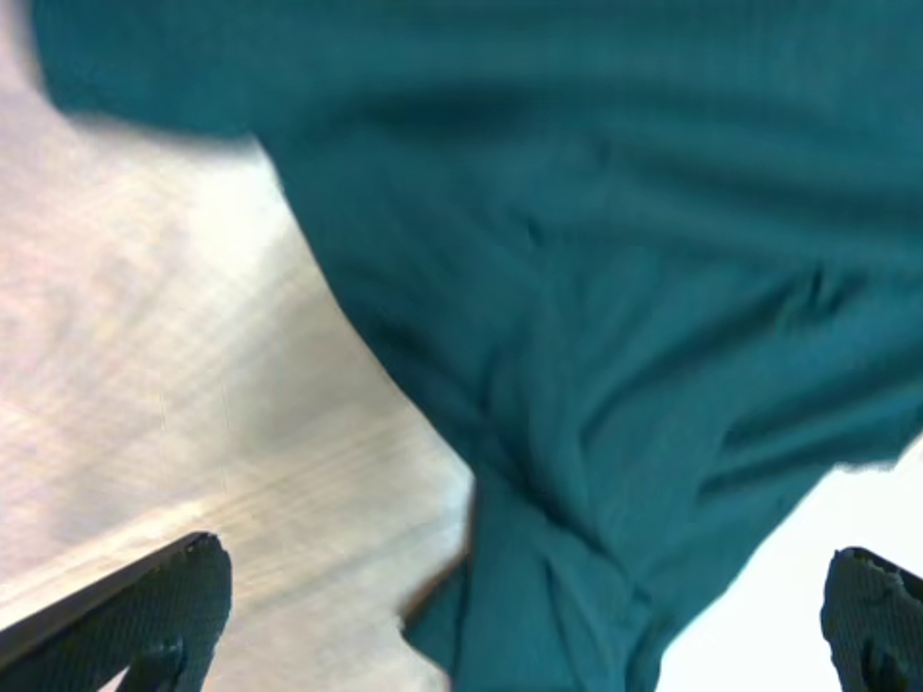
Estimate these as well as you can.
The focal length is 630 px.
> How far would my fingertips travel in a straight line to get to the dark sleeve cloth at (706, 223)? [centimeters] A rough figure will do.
28 centimetres.
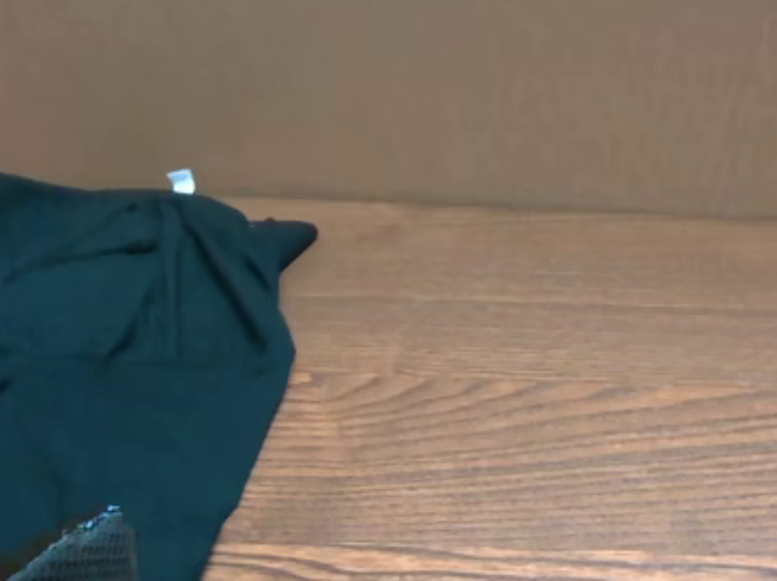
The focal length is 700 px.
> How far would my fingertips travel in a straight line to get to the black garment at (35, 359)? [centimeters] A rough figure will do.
32 centimetres.
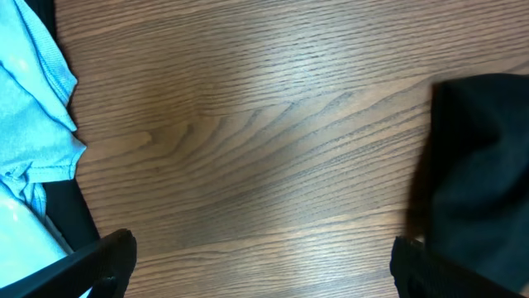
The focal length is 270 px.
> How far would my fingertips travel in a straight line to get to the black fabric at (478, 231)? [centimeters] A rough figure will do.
25 centimetres.
